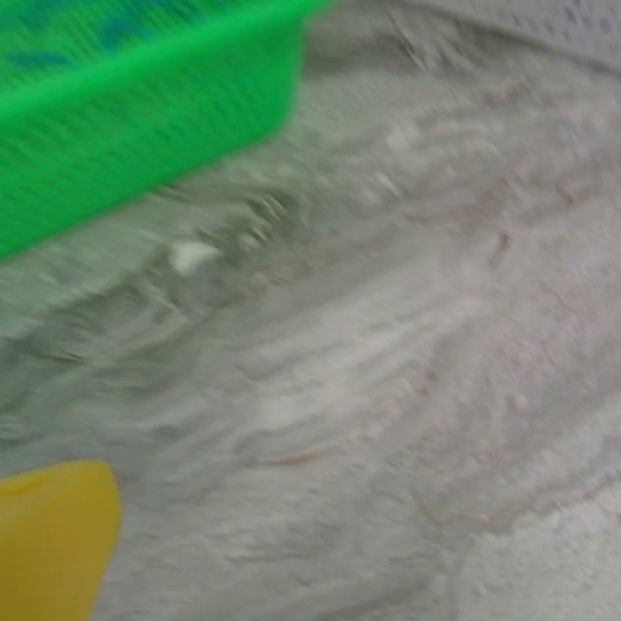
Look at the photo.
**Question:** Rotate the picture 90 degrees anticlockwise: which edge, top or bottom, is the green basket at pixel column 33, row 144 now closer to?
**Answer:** bottom

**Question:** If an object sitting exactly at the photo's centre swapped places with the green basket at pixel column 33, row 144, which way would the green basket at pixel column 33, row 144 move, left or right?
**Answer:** right

